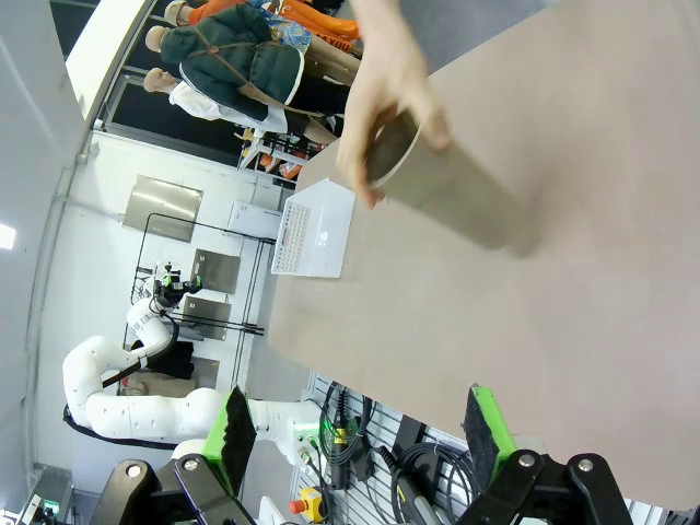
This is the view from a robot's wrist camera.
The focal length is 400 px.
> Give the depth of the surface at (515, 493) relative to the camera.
3.0 inches.
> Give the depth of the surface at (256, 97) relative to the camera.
79.8 inches.
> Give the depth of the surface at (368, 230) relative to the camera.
30.4 inches.
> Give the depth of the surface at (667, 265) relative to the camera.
10.7 inches.
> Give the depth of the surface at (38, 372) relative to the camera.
127.1 inches.
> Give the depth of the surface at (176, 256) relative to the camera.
156.8 inches.
